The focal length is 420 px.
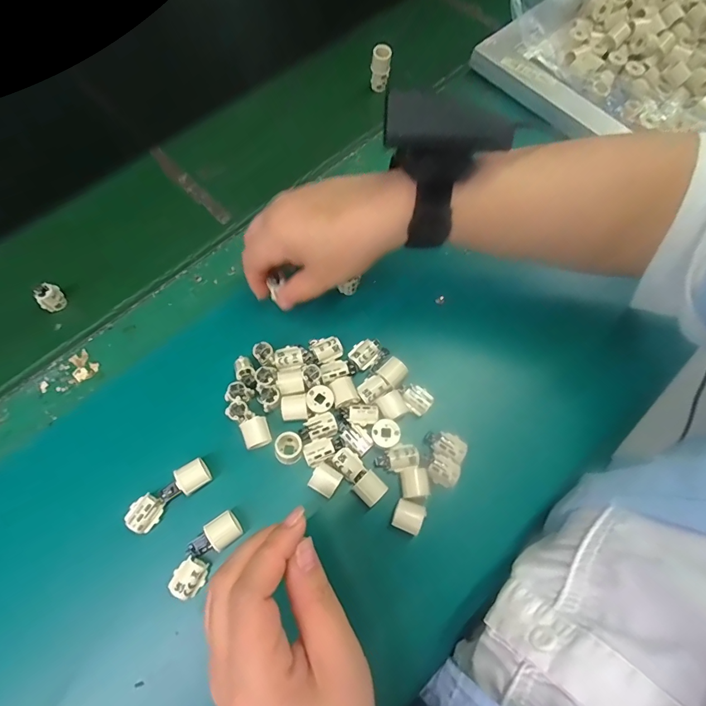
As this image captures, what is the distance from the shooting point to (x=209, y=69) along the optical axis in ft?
1.923

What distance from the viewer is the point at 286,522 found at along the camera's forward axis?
0.202 meters

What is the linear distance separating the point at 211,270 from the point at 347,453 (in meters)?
0.201

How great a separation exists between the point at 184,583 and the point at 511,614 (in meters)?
0.196

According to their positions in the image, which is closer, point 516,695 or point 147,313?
point 516,695

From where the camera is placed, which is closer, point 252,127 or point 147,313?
point 147,313

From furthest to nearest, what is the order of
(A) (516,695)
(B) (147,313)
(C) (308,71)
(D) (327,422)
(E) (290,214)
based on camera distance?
(C) (308,71)
(B) (147,313)
(D) (327,422)
(E) (290,214)
(A) (516,695)

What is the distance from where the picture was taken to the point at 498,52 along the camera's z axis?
435 mm

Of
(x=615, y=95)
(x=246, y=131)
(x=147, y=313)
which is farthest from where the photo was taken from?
(x=246, y=131)

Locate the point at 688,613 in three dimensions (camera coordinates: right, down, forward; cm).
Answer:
(12.5, 9.7, 15.6)

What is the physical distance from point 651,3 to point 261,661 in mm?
677

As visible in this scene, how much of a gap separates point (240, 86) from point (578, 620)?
2.311ft

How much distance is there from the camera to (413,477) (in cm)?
29.0

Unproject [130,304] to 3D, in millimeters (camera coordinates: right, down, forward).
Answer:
(-191, -42, 360)

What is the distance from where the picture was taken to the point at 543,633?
186 mm

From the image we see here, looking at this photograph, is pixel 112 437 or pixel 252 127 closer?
pixel 112 437

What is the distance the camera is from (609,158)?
0.235 metres

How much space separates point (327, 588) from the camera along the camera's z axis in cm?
20.2

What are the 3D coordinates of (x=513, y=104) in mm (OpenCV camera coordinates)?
(167, -258, 435)

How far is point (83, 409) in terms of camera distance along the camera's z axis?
12.76 inches

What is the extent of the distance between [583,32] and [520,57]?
0.094m

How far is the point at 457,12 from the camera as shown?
528 millimetres

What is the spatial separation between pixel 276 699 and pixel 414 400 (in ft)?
0.644
